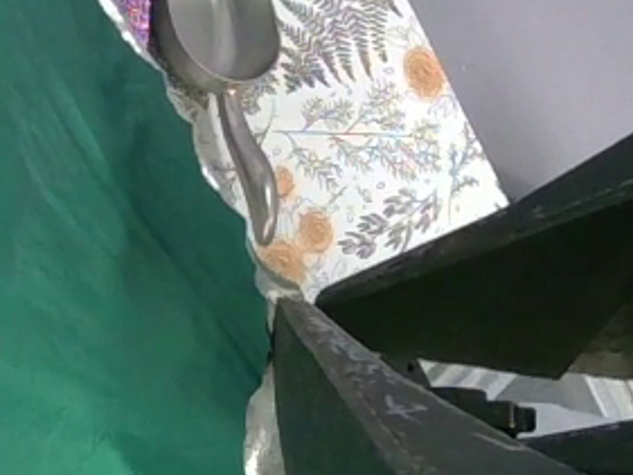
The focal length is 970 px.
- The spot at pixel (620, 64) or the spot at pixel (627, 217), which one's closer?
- the spot at pixel (627, 217)
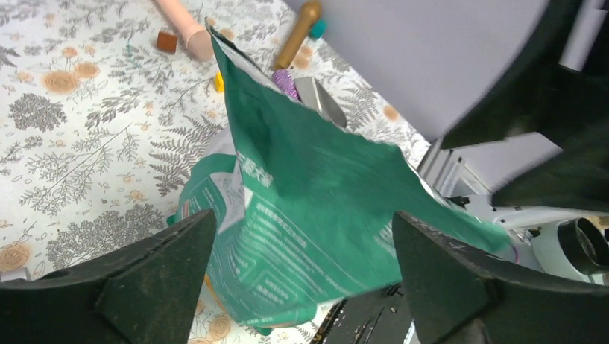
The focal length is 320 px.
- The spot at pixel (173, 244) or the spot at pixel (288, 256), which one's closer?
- the spot at pixel (173, 244)
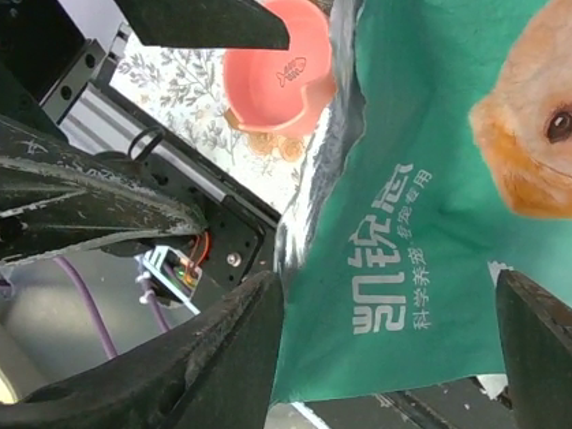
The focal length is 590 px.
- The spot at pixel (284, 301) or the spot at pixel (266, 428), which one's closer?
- the spot at pixel (284, 301)
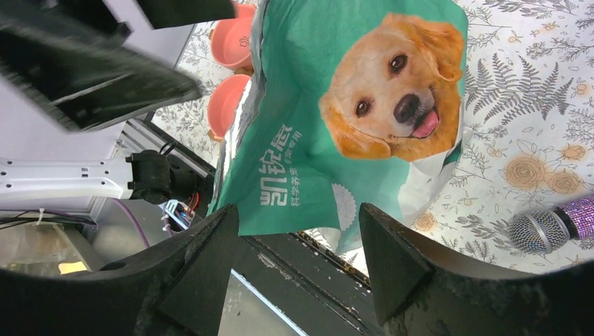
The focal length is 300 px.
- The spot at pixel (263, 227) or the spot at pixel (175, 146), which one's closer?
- the spot at pixel (263, 227)
